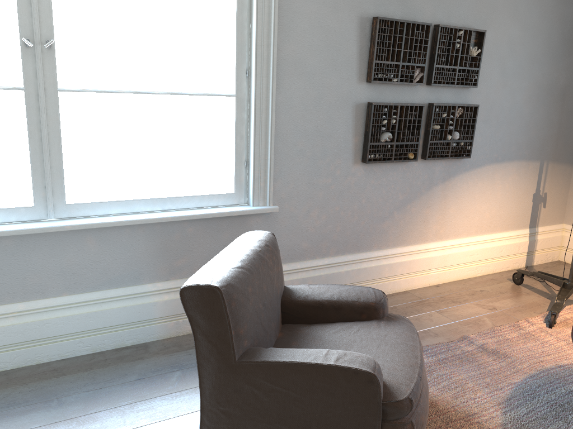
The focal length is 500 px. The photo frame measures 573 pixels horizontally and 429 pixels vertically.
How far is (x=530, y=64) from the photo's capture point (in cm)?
406

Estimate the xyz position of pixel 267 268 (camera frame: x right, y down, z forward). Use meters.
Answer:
(-0.09, 0.26, 2.25)

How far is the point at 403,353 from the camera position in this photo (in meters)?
2.04

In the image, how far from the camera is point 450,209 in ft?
13.1

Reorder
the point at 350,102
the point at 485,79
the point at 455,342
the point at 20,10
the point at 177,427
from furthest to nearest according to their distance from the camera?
the point at 485,79, the point at 350,102, the point at 455,342, the point at 20,10, the point at 177,427

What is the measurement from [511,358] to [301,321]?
1.33 metres

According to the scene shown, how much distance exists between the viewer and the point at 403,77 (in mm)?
3421

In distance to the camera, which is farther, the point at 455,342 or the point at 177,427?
the point at 455,342

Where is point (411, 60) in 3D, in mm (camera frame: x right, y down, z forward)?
(858, -1040, 3405)

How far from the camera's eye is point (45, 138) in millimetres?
2537

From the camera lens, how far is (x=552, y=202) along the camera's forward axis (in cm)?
462

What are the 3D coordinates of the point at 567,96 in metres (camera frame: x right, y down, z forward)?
(2.48, -1.01, 4.38)

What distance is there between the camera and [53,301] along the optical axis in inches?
106

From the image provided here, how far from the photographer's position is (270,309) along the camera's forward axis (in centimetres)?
222

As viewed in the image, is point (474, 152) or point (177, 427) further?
point (474, 152)

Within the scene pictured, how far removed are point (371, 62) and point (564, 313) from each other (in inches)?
86.5

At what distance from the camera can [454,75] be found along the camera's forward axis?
3.64m

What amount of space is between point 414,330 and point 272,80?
65.0 inches

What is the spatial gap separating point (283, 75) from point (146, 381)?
192cm

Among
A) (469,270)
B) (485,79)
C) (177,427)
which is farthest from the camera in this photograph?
(469,270)

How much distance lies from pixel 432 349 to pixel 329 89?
5.71 feet

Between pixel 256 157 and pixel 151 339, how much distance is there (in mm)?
1274

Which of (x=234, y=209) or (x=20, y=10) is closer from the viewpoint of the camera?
(x=20, y=10)
